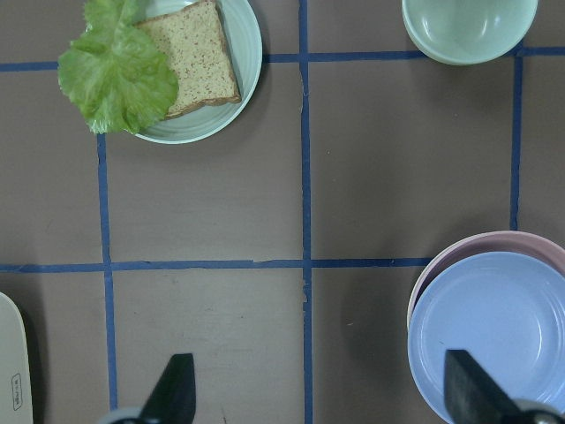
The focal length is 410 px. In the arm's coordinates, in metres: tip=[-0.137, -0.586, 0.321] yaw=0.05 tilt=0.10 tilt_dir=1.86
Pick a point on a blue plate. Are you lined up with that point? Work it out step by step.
Blue plate: at (495, 305)
Spot straight below the gripper: (304, 255)
Gap right in the picture ≈ 0.223 m
Gap up in the picture ≈ -0.062 m
Picture right, in the arm's axes = (cos(yaw), sin(yaw)) = (cos(0.05), sin(0.05)) = (0.999, 0.050)
Picture up, in the arm's axes = (-sin(yaw), cos(yaw)) = (-0.050, 0.999)
Move = gap right × picture right + gap up × picture up = 0.223 × (0.999, 0.050) + (-0.062) × (-0.050, 0.999) = (0.226, -0.051) m
Goal = tip + move = (-0.137, -0.586) + (0.226, -0.051) = (0.089, -0.637) m
Length of the move = √(0.226² + (-0.051)²) = 0.232 m
Lined up (within 0.02 m)? 0.232 ≥ 0.02, so no
